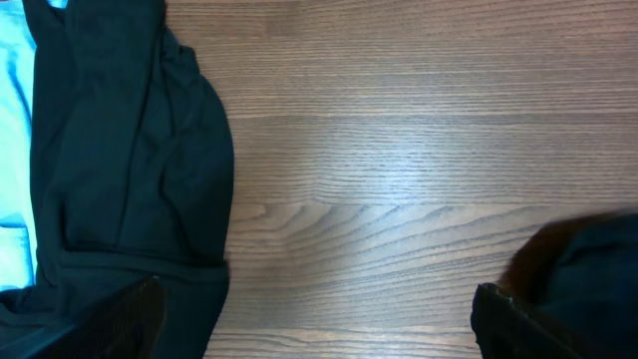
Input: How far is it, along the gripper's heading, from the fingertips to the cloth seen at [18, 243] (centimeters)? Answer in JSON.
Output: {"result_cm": 17.7}
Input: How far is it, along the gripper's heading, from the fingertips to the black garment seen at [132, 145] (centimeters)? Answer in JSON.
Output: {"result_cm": 20.6}
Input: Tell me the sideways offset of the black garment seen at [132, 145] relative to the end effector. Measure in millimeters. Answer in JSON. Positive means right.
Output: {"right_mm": -171}
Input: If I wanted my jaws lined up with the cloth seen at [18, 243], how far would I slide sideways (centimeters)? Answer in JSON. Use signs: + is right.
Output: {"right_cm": -28.8}
